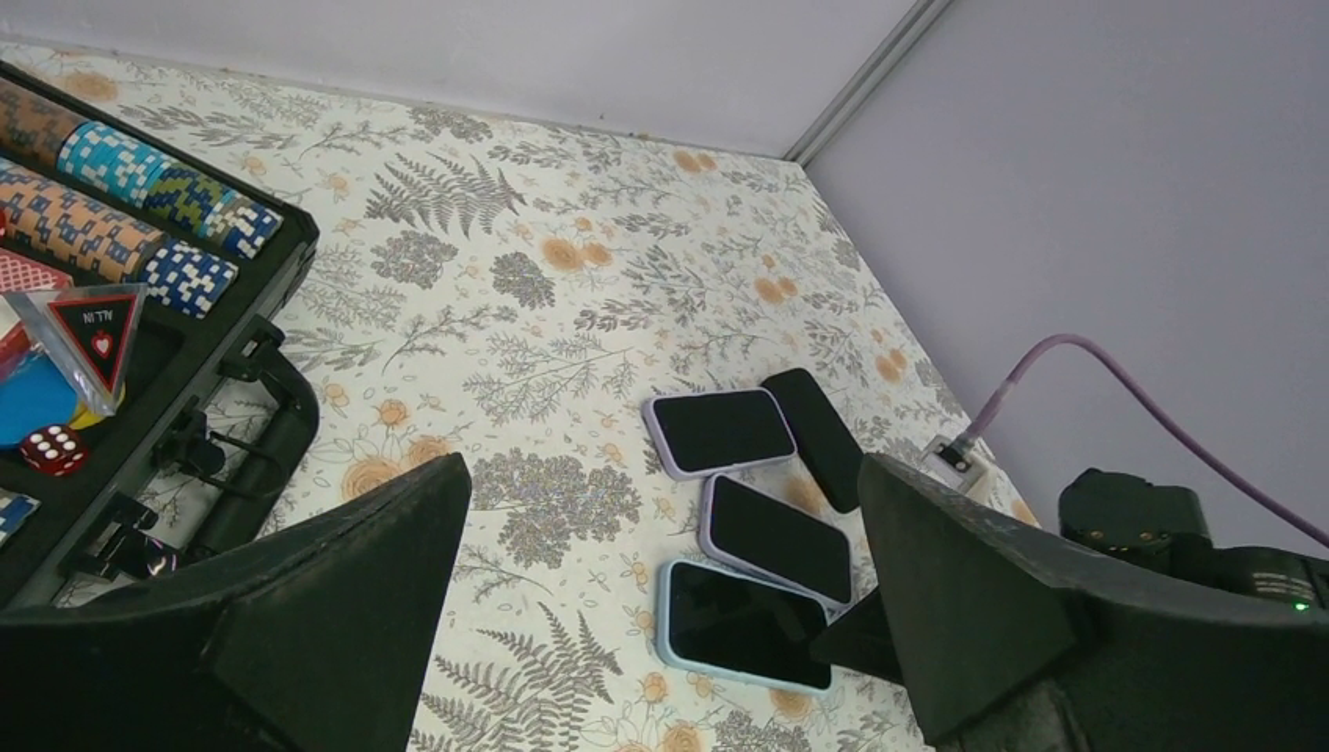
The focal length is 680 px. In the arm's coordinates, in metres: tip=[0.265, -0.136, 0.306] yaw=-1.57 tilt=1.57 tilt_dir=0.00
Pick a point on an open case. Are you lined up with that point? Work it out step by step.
Open case: pixel (235, 337)
Where the gripper would land, going straight down: (371, 734)
Offset right in the image ≈ -0.132 m
Offset up in the image ≈ 0.172 m
Image right, in the arm's axes = (cos(yaw), sin(yaw)) = (cos(-1.57), sin(-1.57)) = (0.001, -1.000)
Image up, in the arm's axes = (-sin(yaw), cos(yaw)) = (1.000, 0.001)
Move = offset right × image right + offset up × image up = -0.132 × (0.001, -1.000) + 0.172 × (1.000, 0.001) = (0.172, 0.132) m
New position = tip + move = (0.265, -0.136) + (0.172, 0.132) = (0.437, -0.004) m
Distance to move = √(0.172² + 0.132²) = 0.217 m
Lined up (within 0.02 m)? 0.217 ≥ 0.02, so no
